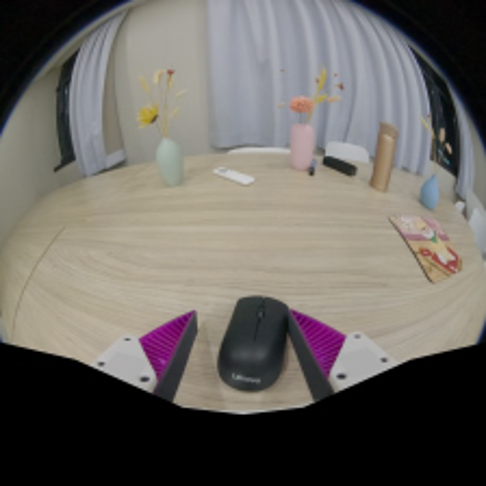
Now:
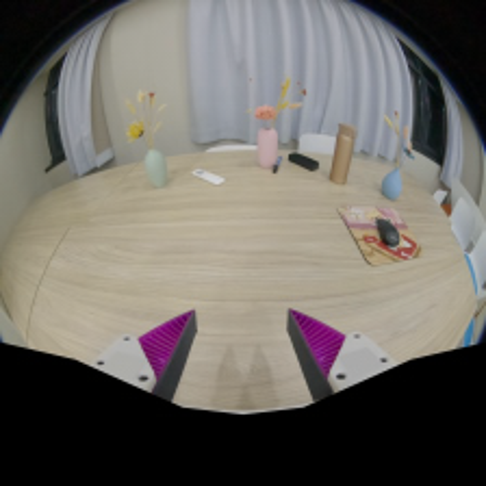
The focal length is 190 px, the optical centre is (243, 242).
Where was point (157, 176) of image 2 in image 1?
[171, 171]
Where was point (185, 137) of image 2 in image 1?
[203, 141]
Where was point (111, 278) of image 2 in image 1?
[99, 296]
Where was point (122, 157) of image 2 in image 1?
[134, 158]
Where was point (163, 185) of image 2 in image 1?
[178, 183]
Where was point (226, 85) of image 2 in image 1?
[249, 86]
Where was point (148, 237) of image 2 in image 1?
[153, 243]
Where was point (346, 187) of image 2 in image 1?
[388, 195]
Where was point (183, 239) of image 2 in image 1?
[202, 249]
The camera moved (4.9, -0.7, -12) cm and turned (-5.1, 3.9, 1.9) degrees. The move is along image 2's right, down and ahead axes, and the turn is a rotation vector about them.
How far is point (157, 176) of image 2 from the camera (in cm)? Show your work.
In image 1: (171, 171)
Lens distortion: too large to triangulate
Depth by eye ≈ 53.6 cm
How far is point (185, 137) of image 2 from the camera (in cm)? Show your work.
In image 1: (203, 141)
Lens distortion: too large to triangulate
Depth by eye ≈ 110.2 cm
